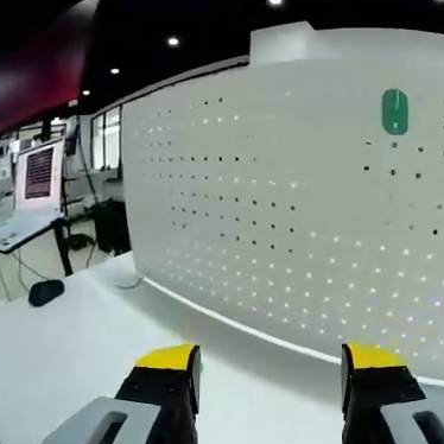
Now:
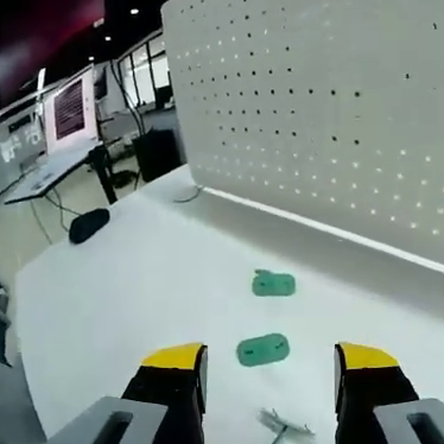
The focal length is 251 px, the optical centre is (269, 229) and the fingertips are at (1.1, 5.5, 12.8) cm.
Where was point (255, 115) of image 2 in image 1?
[194, 218]
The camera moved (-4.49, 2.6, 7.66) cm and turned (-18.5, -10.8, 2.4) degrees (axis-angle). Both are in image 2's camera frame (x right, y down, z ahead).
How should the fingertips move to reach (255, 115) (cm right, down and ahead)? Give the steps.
In image 1: (194, 218)
Lens distortion: too large to triangulate
Depth ≈ 29.9 cm
Right of the camera ≈ -1.8 cm
Down from the camera ≈ -14.7 cm
From the fingertips = (right, down, depth) - fingertips = (-1.8, -14.7, 29.9) - (1.1, 5.5, 12.8) = (-2.9, -20.2, 17.1) cm
Between the fingers? no
